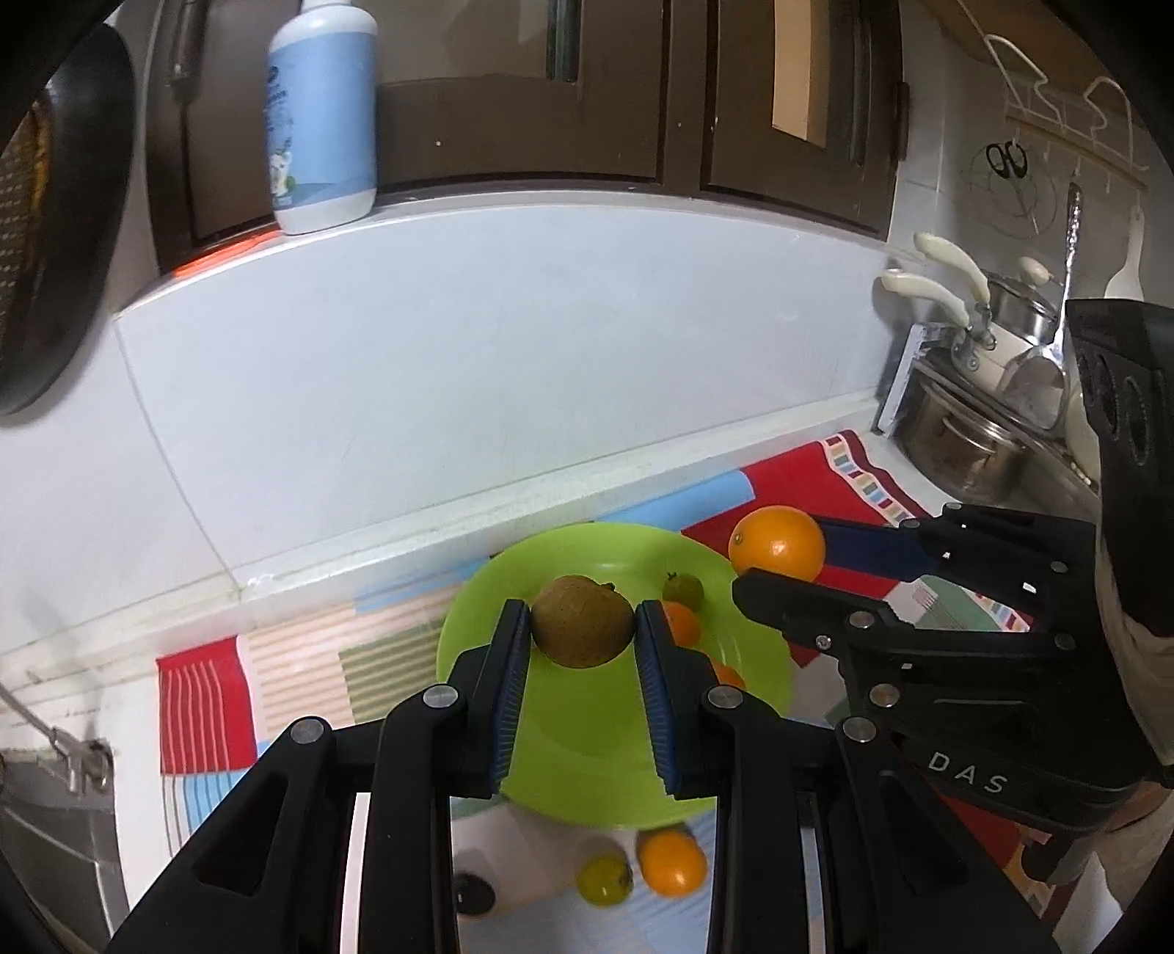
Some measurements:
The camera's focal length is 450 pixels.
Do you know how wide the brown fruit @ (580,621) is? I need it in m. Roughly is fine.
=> Approximately 0.03 m.
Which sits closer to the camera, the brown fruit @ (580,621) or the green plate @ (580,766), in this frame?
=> The brown fruit.
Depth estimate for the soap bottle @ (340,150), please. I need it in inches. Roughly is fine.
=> Approximately 6 in.
